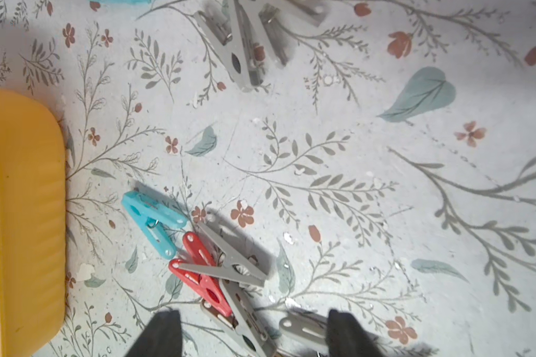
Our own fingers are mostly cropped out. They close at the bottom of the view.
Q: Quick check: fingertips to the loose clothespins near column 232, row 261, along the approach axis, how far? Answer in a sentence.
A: Counting only the direction the gripper points, the loose clothespins near column 232, row 261 are ahead of the jaw tips by 9.9 cm.
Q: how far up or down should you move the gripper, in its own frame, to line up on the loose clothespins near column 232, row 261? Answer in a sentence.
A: The TCP, moving up or down in the end effector's frame to center on the loose clothespins near column 232, row 261, needs to go 7.4 cm down.
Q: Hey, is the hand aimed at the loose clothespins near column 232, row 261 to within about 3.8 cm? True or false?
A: false
